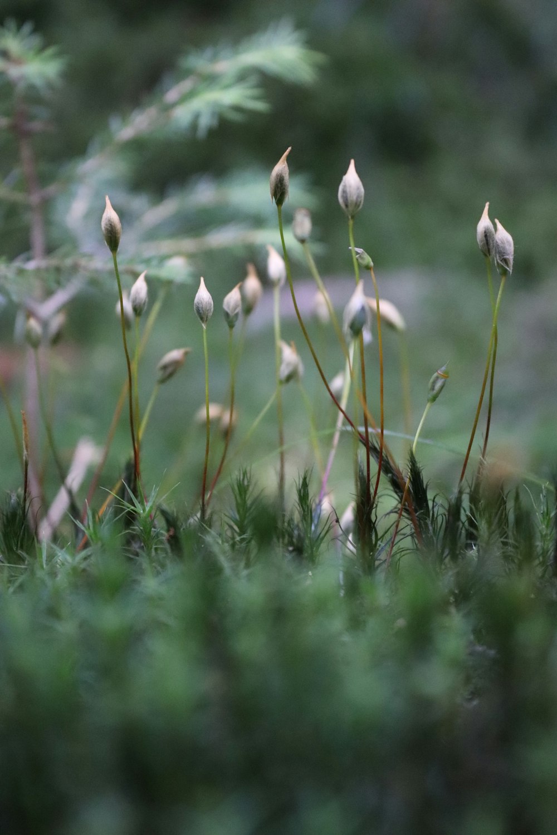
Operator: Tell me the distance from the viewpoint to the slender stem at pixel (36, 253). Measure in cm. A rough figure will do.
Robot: around 26 centimeters
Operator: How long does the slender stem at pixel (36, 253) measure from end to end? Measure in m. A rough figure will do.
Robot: around 0.12 meters
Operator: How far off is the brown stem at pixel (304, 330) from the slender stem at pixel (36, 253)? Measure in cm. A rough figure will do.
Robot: around 13 centimeters
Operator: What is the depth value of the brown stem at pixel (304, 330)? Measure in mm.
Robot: around 158 millimeters
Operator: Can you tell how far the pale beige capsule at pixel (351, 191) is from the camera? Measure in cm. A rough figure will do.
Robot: around 16 centimeters
